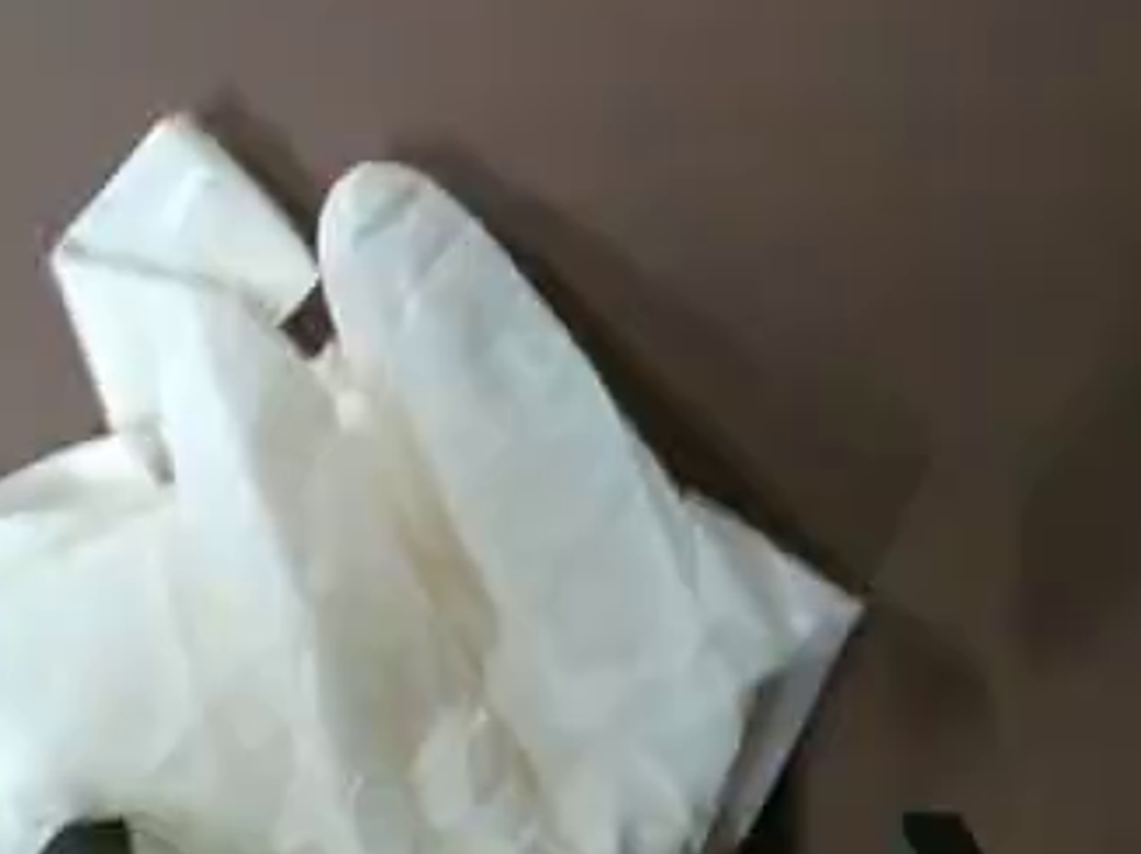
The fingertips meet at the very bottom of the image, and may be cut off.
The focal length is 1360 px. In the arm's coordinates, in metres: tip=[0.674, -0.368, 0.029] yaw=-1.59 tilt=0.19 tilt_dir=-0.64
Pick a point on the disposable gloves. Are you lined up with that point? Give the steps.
Disposable gloves: pixel (421, 677)
Spot straight below the gripper: (525, 837)
Offset right in the image ≈ -0.012 m
Offset up in the image ≈ 0.019 m
Image right, in the arm's axes = (cos(yaw), sin(yaw)) = (cos(-1.59), sin(-1.59)) = (-0.019, -1.000)
Image up, in the arm's axes = (-sin(yaw), cos(yaw)) = (1.000, -0.019)
Move = offset right × image right + offset up × image up = -0.012 × (-0.019, -1.000) + 0.019 × (1.000, -0.019) = (0.019, 0.012) m
Goal = tip + move = (0.674, -0.368) + (0.019, 0.012) = (0.693, -0.356) m
Distance to move = √(0.019² + 0.012²) = 0.022 m
Lined up (within 0.02 m)? 0.022 ≥ 0.02, so no
